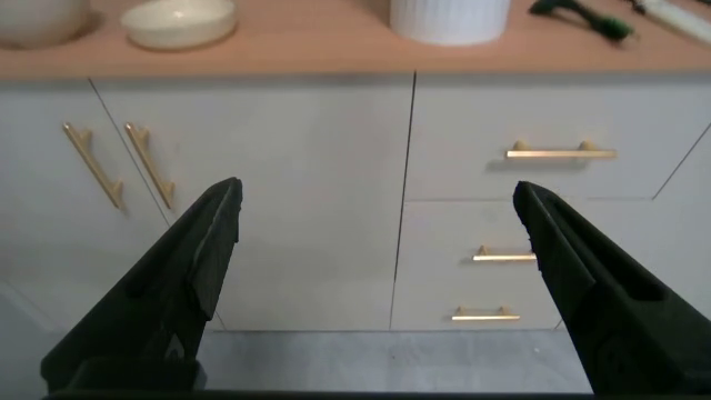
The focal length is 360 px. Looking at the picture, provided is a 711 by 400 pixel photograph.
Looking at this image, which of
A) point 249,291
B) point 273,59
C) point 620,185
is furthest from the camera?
point 249,291

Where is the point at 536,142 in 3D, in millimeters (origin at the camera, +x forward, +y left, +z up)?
(437, -218, 68)

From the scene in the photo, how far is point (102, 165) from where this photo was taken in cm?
45.8

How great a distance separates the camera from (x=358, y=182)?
0.480 m

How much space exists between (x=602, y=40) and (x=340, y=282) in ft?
1.646

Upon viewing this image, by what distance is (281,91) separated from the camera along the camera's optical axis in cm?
38.9

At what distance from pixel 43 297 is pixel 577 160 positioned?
0.925m

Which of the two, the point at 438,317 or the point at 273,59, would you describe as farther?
the point at 438,317

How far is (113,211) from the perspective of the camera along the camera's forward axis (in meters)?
0.519

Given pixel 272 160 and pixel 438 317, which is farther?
pixel 438 317

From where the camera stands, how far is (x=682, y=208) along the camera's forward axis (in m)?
0.518

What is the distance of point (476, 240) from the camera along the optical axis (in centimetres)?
56.2

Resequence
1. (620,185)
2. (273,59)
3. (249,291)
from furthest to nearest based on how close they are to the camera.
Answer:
(249,291) > (620,185) > (273,59)

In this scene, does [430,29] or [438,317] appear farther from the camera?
[438,317]

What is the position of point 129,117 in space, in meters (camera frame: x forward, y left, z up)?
(0.411, 0.256, 0.093)

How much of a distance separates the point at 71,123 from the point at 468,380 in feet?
2.742

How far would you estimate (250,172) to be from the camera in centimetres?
46.8

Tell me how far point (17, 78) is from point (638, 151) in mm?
708

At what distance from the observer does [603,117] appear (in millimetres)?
412

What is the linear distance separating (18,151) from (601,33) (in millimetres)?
694

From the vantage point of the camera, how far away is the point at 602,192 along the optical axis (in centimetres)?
49.5

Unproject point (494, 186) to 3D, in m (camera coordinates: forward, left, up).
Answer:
(0.485, -0.187, 0.017)

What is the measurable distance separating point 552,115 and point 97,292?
79.3cm
